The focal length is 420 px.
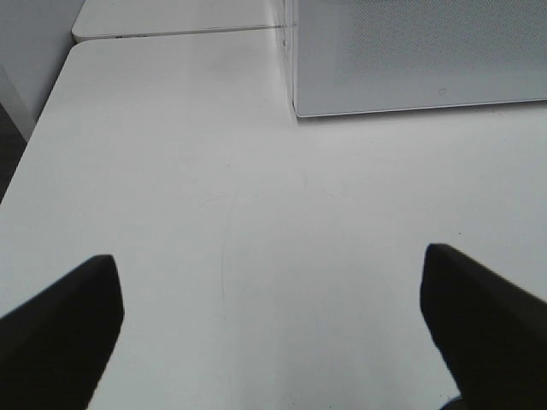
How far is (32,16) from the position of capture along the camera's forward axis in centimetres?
60.3

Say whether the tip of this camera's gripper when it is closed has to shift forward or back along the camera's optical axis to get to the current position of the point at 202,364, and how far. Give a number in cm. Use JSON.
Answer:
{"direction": "forward", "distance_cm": 23.2}

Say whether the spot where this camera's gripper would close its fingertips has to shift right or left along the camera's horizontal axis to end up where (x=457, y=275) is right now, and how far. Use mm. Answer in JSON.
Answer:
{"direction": "right", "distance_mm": 44}

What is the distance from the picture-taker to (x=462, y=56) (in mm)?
477

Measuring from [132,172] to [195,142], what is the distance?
3.35 inches

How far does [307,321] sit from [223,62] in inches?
16.84

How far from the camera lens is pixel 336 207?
0.454 metres

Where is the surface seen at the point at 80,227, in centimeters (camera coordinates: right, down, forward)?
(-20.4, 4.4, 45.4)

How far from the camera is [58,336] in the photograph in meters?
0.089

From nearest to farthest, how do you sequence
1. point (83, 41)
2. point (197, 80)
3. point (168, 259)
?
point (168, 259) → point (197, 80) → point (83, 41)

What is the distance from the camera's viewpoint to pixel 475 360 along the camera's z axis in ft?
0.316

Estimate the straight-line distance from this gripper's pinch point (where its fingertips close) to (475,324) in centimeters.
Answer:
5.2

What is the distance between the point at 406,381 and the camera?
0.337 meters

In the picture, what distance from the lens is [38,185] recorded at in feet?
1.636

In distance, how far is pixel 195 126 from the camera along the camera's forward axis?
55.4cm

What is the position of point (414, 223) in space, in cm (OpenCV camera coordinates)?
(14.7, 3.8, 43.4)

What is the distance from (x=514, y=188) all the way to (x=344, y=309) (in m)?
0.237

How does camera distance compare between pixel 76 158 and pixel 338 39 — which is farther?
pixel 76 158

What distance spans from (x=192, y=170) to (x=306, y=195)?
14.0 centimetres

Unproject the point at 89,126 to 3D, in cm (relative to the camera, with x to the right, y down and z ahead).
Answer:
(-24.3, -7.9, 56.5)

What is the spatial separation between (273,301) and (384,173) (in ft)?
0.647

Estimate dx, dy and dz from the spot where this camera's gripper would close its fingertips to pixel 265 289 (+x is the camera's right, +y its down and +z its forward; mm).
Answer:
(-6, 65, 274)

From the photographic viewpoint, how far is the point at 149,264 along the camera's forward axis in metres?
0.419

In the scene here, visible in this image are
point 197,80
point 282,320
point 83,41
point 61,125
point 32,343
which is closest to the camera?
point 32,343

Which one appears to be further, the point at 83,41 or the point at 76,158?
the point at 83,41

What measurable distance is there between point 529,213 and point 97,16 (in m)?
0.738

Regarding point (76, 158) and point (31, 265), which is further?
point (76, 158)
